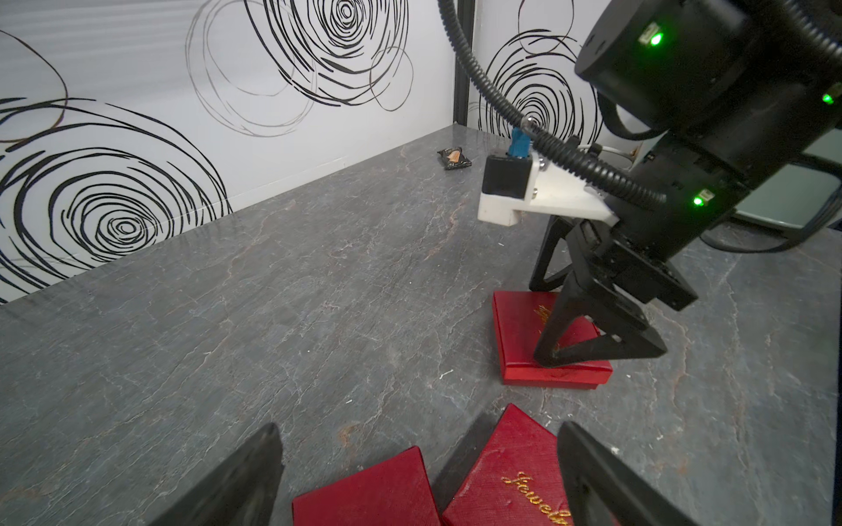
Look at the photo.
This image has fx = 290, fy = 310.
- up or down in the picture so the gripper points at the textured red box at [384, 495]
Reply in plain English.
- The gripper, to aim squarely at the textured red box at [384, 495], must move in the image down.
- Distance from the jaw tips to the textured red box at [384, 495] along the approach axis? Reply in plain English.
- Depth-wise, along the approach, the textured red box at [384, 495] lies in front of the fingers by 4cm.
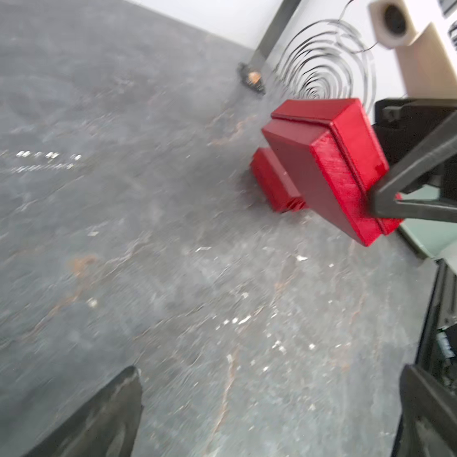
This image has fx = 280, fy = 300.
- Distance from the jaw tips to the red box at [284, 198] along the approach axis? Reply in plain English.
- Depth-wise, along the approach, the red box at [284, 198] lies in front of the fingers by 27cm.
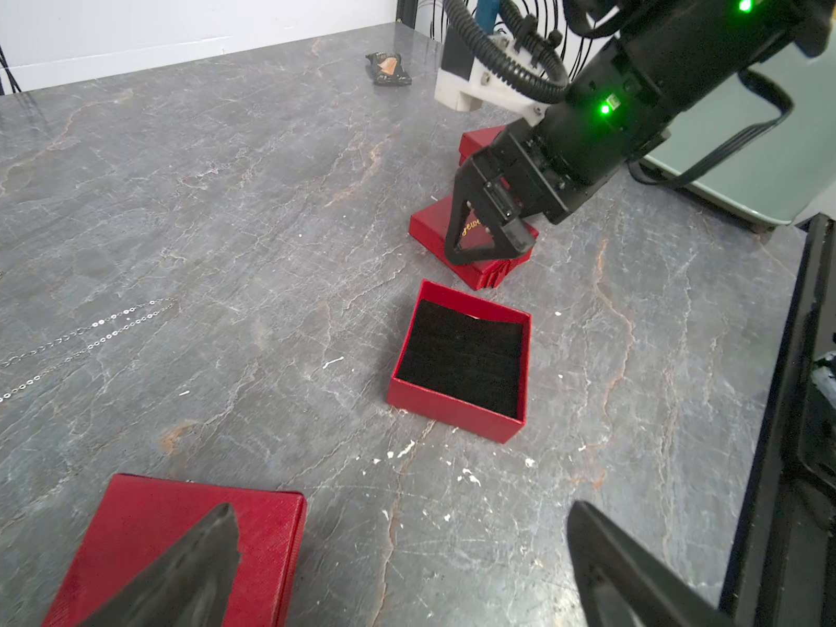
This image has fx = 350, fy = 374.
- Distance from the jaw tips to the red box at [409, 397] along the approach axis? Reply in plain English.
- Depth-wise, along the approach, the red box at [409, 397] lies in front of the fingers by 11cm.
